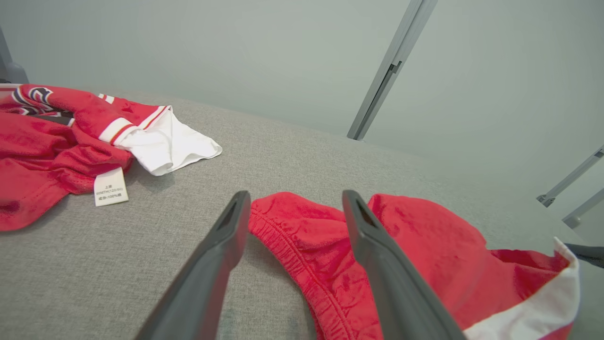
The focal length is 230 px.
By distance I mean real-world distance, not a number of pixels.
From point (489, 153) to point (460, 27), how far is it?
0.527m

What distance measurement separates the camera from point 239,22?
1.866 ft

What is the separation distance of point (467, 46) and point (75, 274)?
897 millimetres

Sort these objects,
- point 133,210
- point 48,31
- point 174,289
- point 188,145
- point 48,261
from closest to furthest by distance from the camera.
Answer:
point 174,289 < point 48,261 < point 133,210 < point 188,145 < point 48,31

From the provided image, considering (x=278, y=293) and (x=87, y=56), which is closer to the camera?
(x=278, y=293)

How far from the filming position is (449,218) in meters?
0.207

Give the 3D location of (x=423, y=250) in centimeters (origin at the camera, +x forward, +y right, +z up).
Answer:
(18.9, 10.0, -7.1)

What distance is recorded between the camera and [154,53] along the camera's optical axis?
59.1 centimetres

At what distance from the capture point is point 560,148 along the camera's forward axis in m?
0.888

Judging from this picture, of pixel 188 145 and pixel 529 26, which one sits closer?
pixel 188 145

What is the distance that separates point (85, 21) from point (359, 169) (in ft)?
2.378

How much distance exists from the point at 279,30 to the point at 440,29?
0.431 metres

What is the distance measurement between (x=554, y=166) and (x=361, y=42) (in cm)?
103.1

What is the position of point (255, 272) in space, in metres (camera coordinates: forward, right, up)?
(0.192, -0.038, -0.089)

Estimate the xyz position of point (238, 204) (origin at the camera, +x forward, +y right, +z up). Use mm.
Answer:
(96, -26, -17)

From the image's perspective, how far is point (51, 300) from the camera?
0.462ft

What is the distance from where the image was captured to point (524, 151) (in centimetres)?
89.1

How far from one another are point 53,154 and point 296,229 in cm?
22.7

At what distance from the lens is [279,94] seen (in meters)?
0.690

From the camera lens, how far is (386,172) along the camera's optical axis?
388mm

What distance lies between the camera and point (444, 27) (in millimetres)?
614

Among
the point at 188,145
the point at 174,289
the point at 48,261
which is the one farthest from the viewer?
the point at 188,145

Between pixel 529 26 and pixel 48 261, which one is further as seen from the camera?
pixel 529 26
